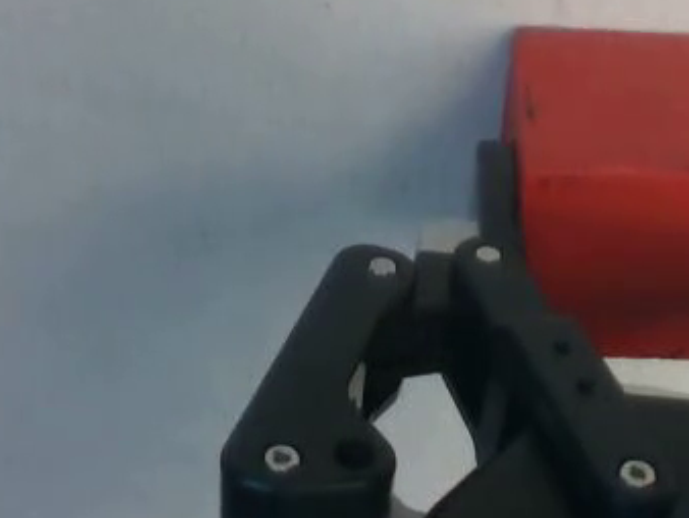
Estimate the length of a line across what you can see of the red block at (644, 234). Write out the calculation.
True size: about 6.6 cm
Edges: (640, 356), (653, 34)
Apparent size = sqrt((653 - 640)^2 + (356 - 34)^2) = 322 px
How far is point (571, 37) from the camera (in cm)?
25.7
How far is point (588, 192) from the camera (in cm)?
22.8
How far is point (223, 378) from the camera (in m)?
0.334
